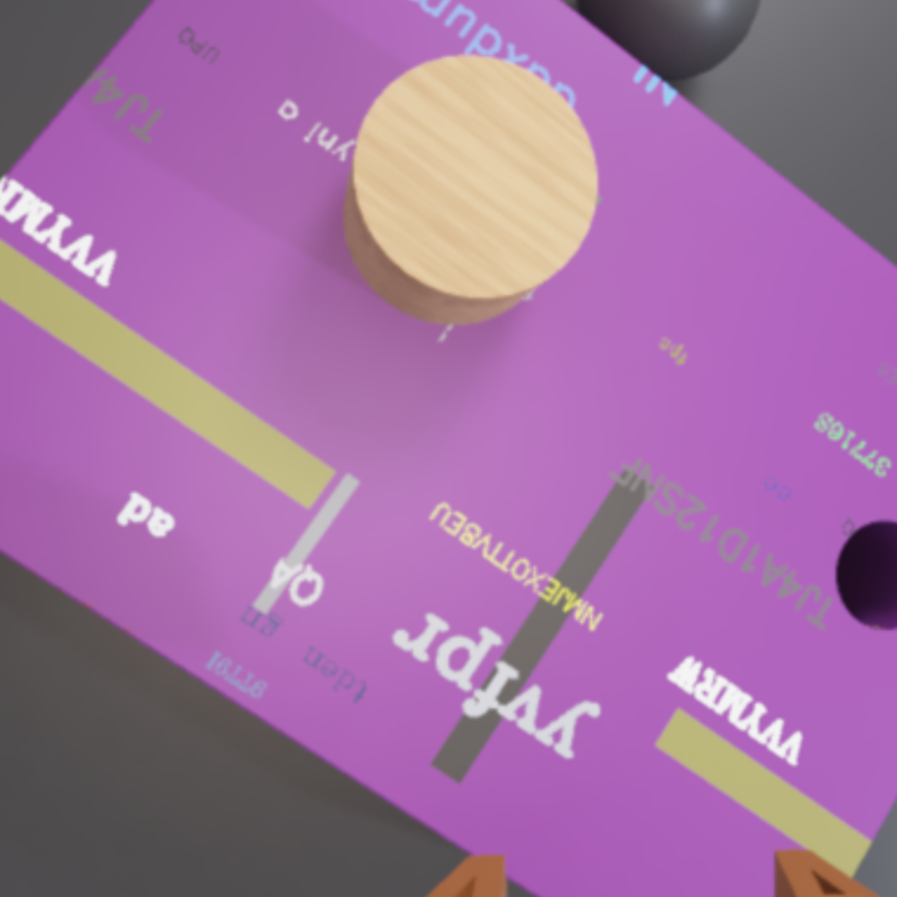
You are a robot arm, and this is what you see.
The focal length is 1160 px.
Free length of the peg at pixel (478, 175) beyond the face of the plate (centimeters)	3 centimeters
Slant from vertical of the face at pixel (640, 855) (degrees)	90°
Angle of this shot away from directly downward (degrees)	9°
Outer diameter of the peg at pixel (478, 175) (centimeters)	4 centimeters
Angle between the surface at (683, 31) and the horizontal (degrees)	52°
